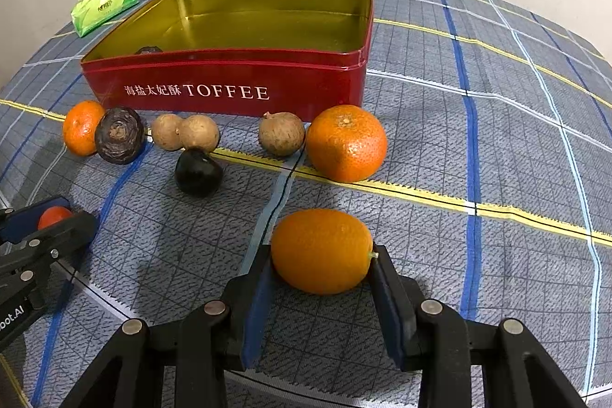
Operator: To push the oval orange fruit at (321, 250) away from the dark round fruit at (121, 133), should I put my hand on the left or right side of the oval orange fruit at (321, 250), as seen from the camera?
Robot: left
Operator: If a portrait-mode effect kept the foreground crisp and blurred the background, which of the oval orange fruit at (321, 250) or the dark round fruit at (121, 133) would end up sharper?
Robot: the oval orange fruit
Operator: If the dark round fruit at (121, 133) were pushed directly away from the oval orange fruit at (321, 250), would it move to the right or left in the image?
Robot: left
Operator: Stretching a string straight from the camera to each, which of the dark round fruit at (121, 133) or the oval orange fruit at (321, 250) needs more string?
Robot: the dark round fruit
